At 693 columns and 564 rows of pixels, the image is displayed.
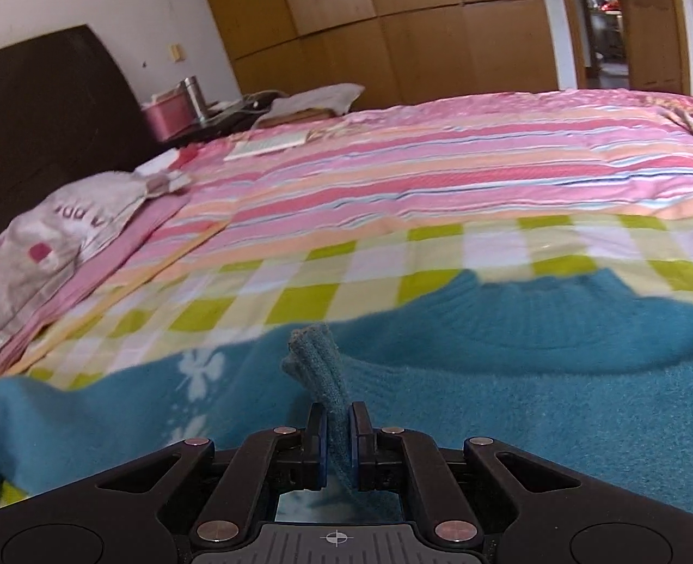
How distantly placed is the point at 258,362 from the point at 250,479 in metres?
0.204

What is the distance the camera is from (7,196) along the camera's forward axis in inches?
27.93

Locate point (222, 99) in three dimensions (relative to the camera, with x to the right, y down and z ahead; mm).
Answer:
(-640, -962, 1909)

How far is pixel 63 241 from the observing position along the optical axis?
1.832ft

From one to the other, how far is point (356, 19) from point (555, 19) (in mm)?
1077

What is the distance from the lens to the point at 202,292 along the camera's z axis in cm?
42.5

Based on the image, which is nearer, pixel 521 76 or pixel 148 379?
pixel 148 379

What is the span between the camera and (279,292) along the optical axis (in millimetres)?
374

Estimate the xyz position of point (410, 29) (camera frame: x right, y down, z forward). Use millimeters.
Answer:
(312, -1230, 1679)

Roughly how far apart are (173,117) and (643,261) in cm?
144.3

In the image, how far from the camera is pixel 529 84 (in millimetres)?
1719

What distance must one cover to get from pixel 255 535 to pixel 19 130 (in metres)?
1.174

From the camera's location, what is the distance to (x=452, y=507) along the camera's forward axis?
2.38 inches

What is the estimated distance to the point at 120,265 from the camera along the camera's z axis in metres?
0.611

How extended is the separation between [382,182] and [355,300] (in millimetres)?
279

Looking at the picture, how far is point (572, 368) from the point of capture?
0.199 m

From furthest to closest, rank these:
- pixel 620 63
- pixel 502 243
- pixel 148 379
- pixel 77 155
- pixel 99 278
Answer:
1. pixel 620 63
2. pixel 77 155
3. pixel 99 278
4. pixel 502 243
5. pixel 148 379

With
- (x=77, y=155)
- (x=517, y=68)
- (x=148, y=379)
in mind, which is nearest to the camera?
(x=148, y=379)

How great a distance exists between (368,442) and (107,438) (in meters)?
0.238

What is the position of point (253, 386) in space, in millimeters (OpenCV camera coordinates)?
(-60, 67, 251)

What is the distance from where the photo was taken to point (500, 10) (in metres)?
1.528

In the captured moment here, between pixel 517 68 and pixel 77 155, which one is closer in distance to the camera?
pixel 77 155

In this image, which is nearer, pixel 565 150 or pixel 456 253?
pixel 456 253
